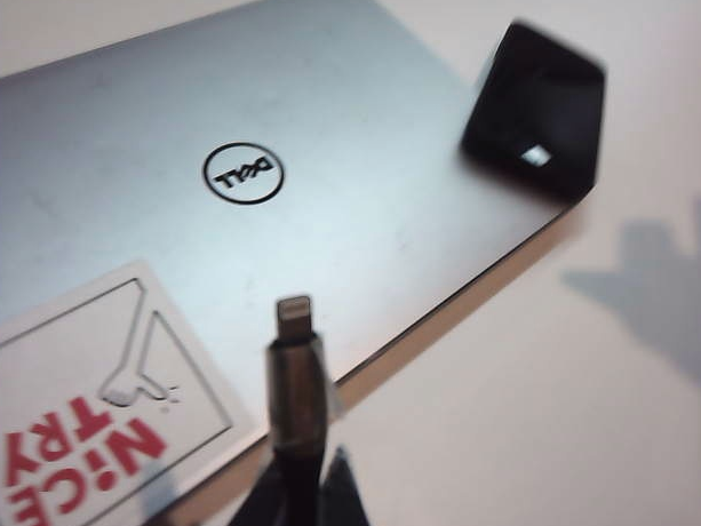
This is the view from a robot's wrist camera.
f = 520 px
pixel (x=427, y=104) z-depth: 12.4 inches
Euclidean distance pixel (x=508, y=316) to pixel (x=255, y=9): 9.6 inches
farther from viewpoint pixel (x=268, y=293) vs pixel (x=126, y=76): Pixel (x=126, y=76)
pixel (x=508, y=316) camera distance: 10.8 inches
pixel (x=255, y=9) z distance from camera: 13.0 inches
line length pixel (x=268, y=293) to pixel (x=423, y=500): 4.4 inches
